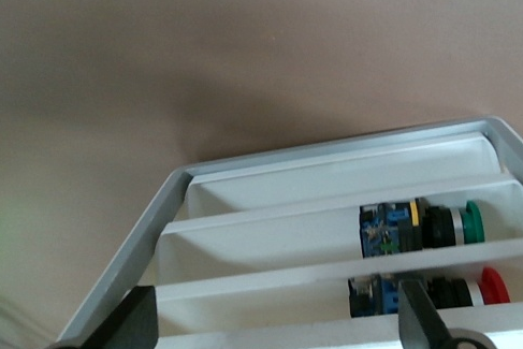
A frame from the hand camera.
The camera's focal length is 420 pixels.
1. Would moving the gripper 30 centimetres in its pointing direction leave it still before the drawer at (x=174, y=195)? (Y/N)
N
2. Horizontal alignment with the red-capped button at (x=464, y=289) requires moving which way, left or right?
right
3. If the gripper moves 18 centimetres in the direction it points, is it still short of the green-capped button at (x=421, y=226), or not? (Y/N)
N
4. How far is it, along the gripper's heading, from the fingertips to the red-capped button at (x=464, y=289)? Spell it out.
four centimetres
5. teleop check: sideways distance from claw to the drawer at (x=174, y=195)? Spell it out.
ten centimetres to the left
6. What's the lateral misalignment of the green-capped button at (x=421, y=226) relative to the jaws? Spell it out.
eight centimetres to the right
